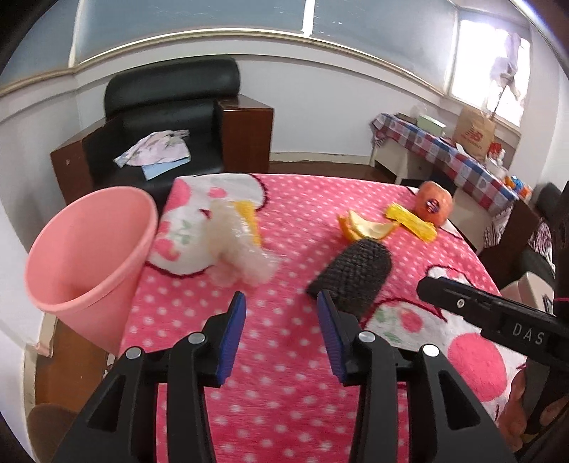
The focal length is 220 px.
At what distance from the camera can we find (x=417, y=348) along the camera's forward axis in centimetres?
17.3

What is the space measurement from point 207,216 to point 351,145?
1747mm

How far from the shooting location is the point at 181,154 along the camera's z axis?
72.5cm

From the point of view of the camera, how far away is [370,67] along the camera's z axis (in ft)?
3.804

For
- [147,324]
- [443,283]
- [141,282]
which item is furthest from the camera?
[141,282]

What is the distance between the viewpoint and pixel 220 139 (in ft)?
2.430

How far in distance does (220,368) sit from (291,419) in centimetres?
10.9

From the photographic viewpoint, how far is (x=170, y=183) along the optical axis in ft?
2.198

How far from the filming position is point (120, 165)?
25.75 inches

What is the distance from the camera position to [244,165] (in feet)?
2.573

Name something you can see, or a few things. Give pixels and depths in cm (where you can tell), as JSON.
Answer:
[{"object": "black foam net", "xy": [352, 274]}, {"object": "pink dotted cloth", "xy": [285, 374], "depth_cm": 15.3}, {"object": "black armchair", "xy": [171, 121], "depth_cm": 91.0}, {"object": "yellow wrapper", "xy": [413, 219], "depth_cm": 30.5}, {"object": "pink bin", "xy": [85, 256]}, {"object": "checked cloth", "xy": [445, 150], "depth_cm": 104.5}]

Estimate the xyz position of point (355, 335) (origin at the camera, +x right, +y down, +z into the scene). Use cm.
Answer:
(2.9, 3.8, 8.1)

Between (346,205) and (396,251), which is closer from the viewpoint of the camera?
(396,251)

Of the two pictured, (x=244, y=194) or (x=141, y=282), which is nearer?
(x=141, y=282)

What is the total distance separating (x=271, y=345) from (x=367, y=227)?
8.04 inches

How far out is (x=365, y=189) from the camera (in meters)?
0.379

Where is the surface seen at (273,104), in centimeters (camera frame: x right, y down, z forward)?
(-6.6, -93.7, 128.8)

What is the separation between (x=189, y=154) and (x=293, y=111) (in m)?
0.965
